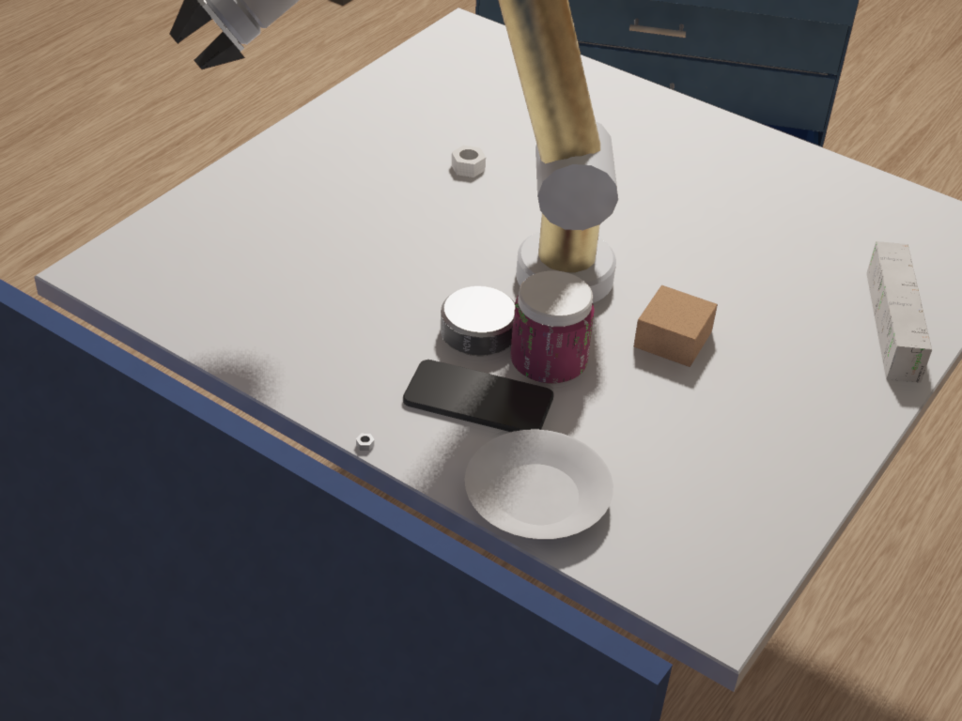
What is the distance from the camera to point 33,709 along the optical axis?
1697 mm

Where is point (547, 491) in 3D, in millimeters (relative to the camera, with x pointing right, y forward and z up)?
(65, 1371, -128)

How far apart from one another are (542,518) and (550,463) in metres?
0.073

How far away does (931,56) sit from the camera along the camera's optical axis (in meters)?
3.422

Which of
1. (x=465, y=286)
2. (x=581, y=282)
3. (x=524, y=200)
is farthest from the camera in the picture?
(x=524, y=200)

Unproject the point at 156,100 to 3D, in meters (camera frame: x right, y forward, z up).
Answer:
(-0.722, 3.117, 0.578)

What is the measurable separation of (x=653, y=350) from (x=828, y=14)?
3.890ft

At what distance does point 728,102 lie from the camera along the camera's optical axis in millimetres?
2665

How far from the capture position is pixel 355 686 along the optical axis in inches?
45.88

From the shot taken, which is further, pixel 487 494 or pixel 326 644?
pixel 487 494

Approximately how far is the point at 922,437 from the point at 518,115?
1.011 metres

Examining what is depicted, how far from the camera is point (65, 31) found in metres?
3.325

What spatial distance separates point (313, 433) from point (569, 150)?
39.8 centimetres

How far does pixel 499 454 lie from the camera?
1.392 metres

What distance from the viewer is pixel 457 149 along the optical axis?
1.779m

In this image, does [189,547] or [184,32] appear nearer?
[189,547]

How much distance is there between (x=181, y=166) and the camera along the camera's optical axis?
2.933m
